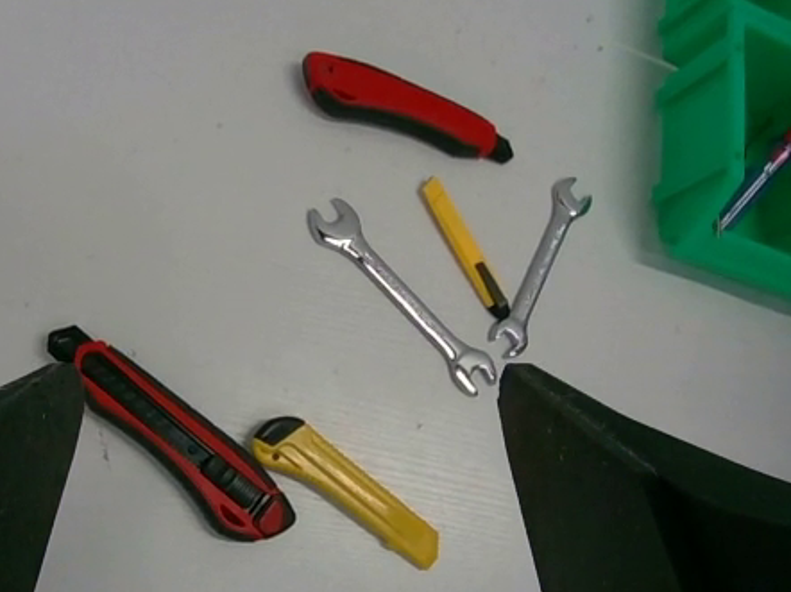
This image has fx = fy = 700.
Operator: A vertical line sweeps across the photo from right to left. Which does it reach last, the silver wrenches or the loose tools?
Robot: the loose tools
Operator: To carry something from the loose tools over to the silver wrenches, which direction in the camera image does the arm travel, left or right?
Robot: right
